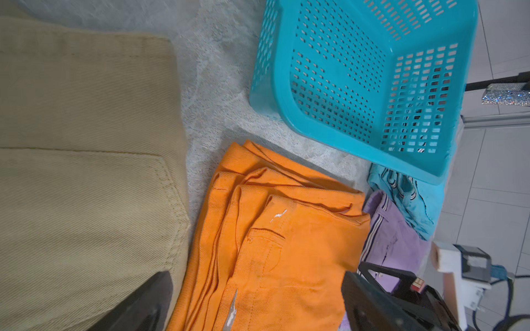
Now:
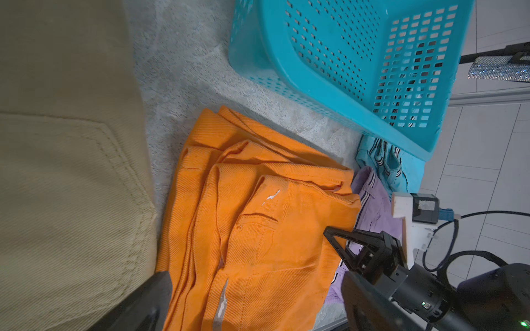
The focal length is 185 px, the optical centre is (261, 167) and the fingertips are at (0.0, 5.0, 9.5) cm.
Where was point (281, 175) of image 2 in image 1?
[291, 197]
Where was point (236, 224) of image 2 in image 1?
[247, 237]
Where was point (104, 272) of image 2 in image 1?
[149, 269]
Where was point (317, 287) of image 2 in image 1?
[330, 308]
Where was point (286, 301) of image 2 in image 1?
[290, 316]
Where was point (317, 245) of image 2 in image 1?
[326, 266]
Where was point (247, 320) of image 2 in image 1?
[253, 330]
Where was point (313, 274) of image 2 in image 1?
[322, 295]
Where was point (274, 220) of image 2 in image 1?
[281, 237]
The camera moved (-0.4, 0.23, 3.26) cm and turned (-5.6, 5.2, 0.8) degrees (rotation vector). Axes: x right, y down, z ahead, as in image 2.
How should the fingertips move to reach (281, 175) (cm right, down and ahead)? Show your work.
Match in image 1: (291, 197)
Lens distortion: small
With the camera's turn undone = (291, 197) rotated by (5.6, -5.2, -0.8) degrees = (274, 178)
Parallax in x = 274 - 281 = -7 px, too small to triangulate
Estimated depth ~ 21.2 cm
Right of the camera = (x - centre x) * depth / focal length = (281 - 261) * 21.2 / 185 = 2.3 cm
Down from the camera = (y - centre y) * depth / focal length = (175 - 167) * 21.2 / 185 = 0.9 cm
From the fingertips = (right, down, depth) - fingertips = (2.3, 0.9, 21.2) - (0.0, 5.0, 9.5) = (2.3, -4.1, 11.7) cm
Between the fingers? no
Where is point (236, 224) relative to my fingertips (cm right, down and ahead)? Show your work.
Match in image 1: (247, 237)
Lens distortion: small
With the camera's turn undone = (247, 237) rotated by (5.6, -5.2, -0.8) degrees = (231, 218)
Parallax in y = 218 - 224 = -6 px, too small to triangulate
Estimated depth ~ 18.8 cm
Right of the camera ~ -2.5 cm
Down from the camera ~ 5.4 cm
From the fingertips = (right, down, depth) - fingertips = (-2.5, 5.4, 18.8) - (0.0, 5.0, 9.5) = (-2.5, 0.4, 9.3) cm
Between the fingers? no
